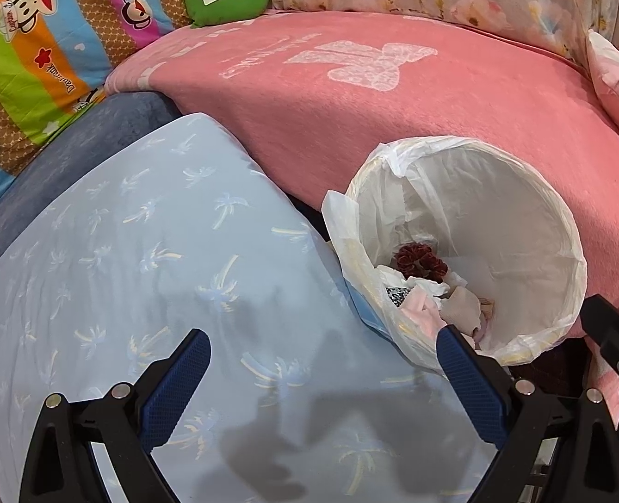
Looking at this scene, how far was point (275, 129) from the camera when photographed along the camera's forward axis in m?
0.440

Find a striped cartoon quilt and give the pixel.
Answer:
(17,61)

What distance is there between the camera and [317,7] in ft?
2.591

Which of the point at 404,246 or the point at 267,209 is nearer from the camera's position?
the point at 267,209

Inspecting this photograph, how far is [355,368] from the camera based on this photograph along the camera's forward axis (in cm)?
18.8

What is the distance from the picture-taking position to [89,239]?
29.7 cm

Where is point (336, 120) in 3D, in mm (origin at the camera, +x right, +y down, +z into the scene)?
(36, -179, 359)

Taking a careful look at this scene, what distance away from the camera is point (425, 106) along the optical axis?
11.95 inches

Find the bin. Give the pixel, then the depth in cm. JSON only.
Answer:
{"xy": [549, 232], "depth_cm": 23.1}

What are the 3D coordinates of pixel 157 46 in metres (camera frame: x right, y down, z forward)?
(-0.561, -0.733, 0.719)

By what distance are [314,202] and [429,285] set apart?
0.246 metres

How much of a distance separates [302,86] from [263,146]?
0.158 metres

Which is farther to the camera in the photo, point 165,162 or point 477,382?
point 165,162

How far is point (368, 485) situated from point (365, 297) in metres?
0.135

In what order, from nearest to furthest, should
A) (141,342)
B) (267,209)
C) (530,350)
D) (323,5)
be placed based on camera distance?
(530,350), (141,342), (267,209), (323,5)

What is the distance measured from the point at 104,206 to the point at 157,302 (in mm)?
211

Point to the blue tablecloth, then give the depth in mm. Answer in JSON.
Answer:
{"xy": [133, 270], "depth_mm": 260}

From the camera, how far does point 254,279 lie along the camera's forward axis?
238 mm

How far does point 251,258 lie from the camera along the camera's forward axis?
250 millimetres

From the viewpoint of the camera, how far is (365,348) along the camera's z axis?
0.639 feet
